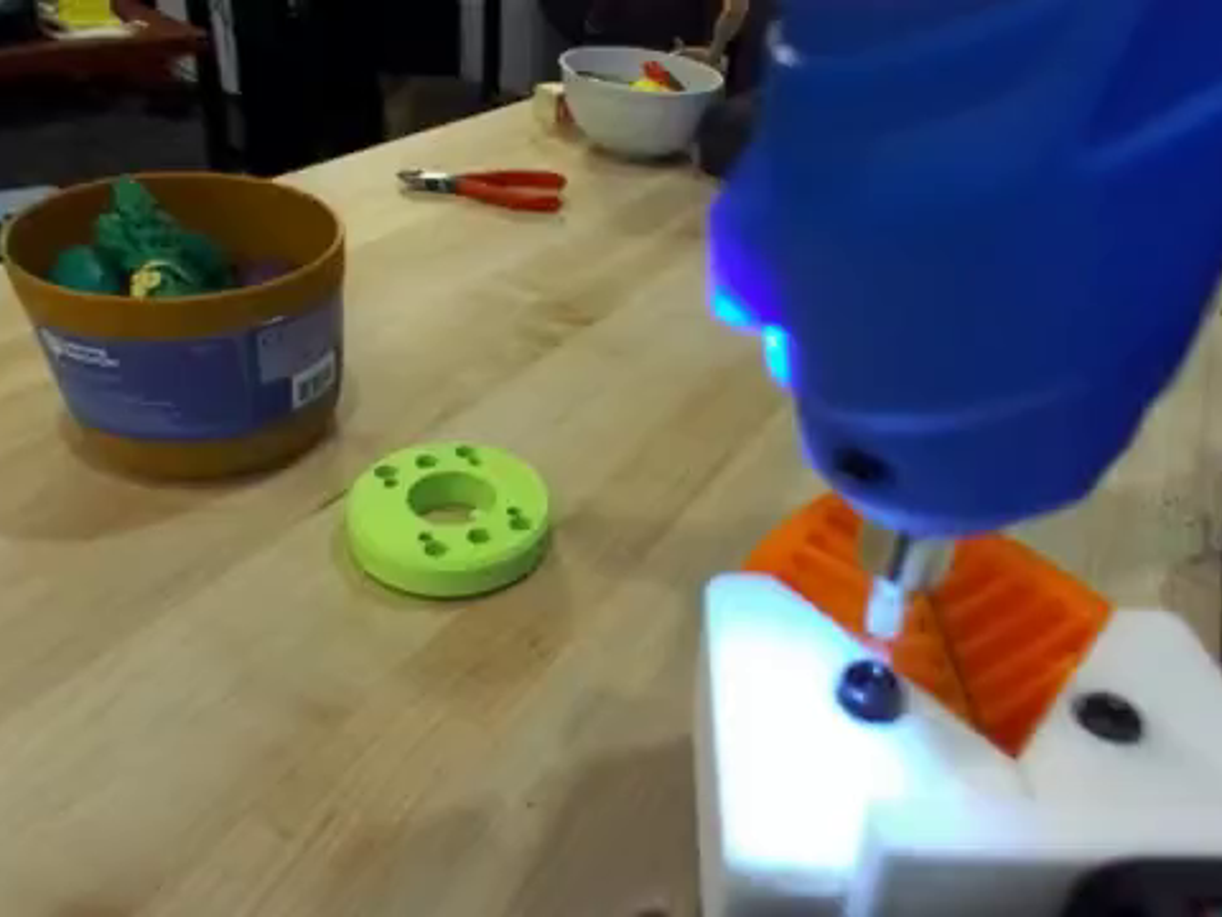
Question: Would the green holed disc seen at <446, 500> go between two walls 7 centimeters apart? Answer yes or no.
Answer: No.

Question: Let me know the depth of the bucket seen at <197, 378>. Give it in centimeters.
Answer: ~38.5 centimeters.

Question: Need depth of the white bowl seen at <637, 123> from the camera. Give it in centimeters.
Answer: ~82.0 centimeters.

